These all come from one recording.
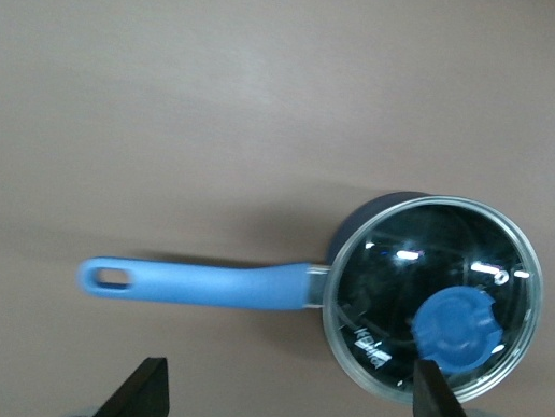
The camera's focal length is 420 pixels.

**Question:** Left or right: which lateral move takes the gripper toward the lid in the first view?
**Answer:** right

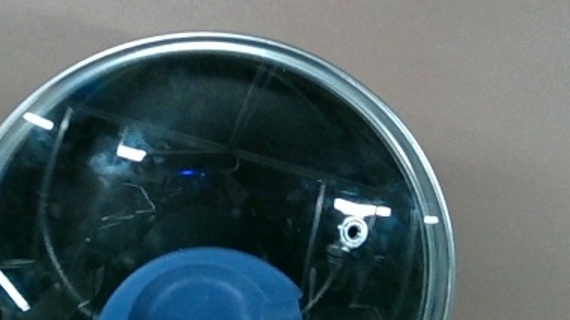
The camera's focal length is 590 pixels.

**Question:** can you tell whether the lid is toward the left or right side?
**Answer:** left

